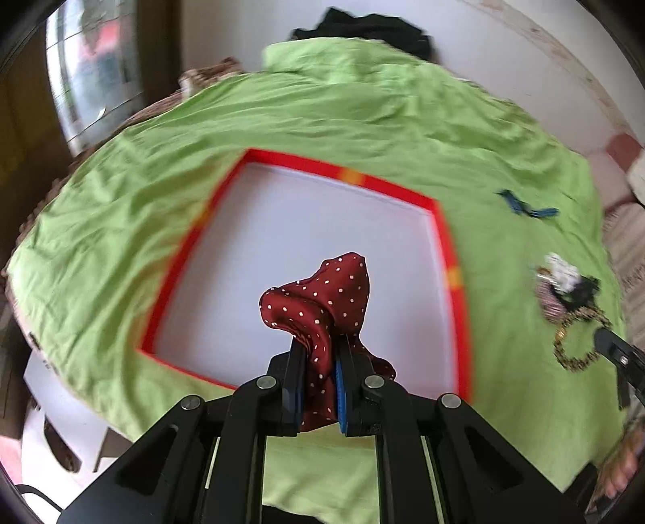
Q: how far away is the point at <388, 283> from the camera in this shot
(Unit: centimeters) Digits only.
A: 23.6
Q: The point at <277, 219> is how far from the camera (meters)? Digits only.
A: 0.252
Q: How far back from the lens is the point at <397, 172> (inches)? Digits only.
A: 14.4
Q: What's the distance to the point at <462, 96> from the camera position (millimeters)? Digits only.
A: 419
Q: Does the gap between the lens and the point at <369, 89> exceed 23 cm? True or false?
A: True
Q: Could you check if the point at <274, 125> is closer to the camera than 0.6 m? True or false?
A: True
